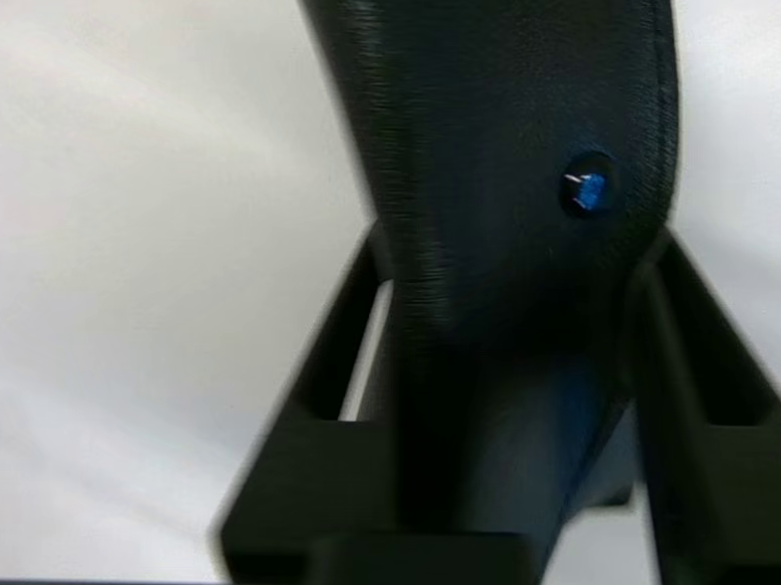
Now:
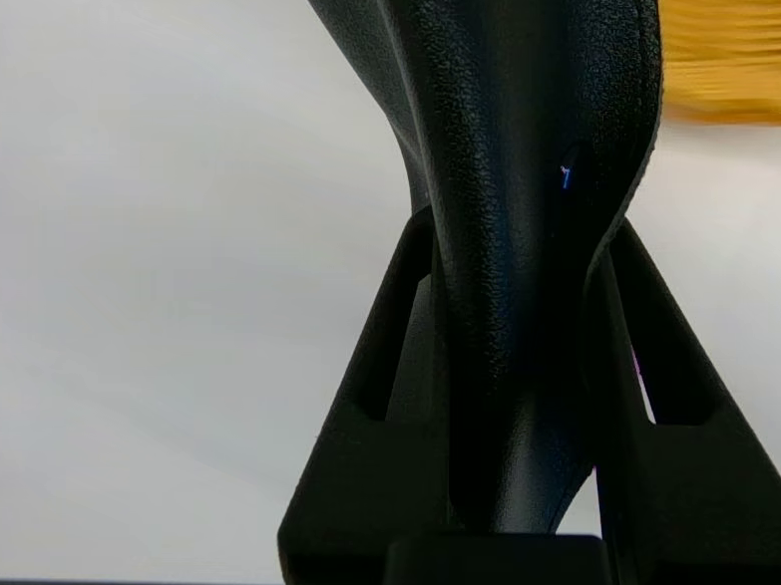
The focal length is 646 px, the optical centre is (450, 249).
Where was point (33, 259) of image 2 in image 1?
[278, 215]
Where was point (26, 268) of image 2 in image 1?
[266, 228]
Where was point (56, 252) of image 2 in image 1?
[316, 205]
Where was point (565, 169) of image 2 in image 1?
on the gripper
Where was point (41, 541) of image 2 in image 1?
out of view
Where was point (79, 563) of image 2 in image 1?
out of view
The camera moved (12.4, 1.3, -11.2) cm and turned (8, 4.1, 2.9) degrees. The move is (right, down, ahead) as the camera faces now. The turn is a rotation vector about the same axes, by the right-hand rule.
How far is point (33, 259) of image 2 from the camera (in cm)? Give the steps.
In image 1: (278, 215)
Lens distortion: small
Corrected for the turn = (278, 215) rotated by (-8, -4.1, -2.9) degrees = (227, 316)
Disparity in x = 227 - 33 = 194 px
Pixels from centre = 227 - 450 = -223 px
Depth = (focal length * move right - pixels from centre * move ahead) / disparity = (646 * 12.4 - (-223) * (-11.2)) / 194 = (8010.4 - 2497.6) / 194 = 5512.8 / 194 = 28.4 cm
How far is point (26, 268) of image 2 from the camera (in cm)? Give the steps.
In image 1: (266, 228)
Lens distortion: small
Corrected for the turn = (266, 228) rotated by (-8, -4.1, -2.9) degrees = (215, 330)
Disparity in x = 215 - 26 = 189 px
Pixels from centre = 215 - 450 = -235 px
Depth = (focal length * move right - pixels from centre * move ahead) / disparity = (646 * 12.4 - (-235) * (-11.2)) / 189 = (8010.4 - 2632) / 189 = 5378.4 / 189 = 28.5 cm
